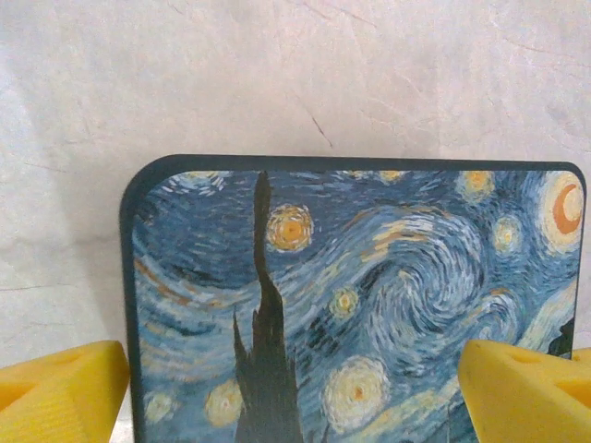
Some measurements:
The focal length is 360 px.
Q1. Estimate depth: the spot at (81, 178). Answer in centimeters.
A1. about 13.9 cm

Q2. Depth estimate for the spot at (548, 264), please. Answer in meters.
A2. about 0.140 m

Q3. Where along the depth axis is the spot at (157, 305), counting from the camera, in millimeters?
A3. about 82 mm

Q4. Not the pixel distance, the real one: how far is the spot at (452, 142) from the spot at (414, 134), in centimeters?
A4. about 3.0 cm

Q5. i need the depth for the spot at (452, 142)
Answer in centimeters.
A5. about 21.3 cm

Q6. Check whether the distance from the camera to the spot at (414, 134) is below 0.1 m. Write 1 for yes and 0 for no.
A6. 0

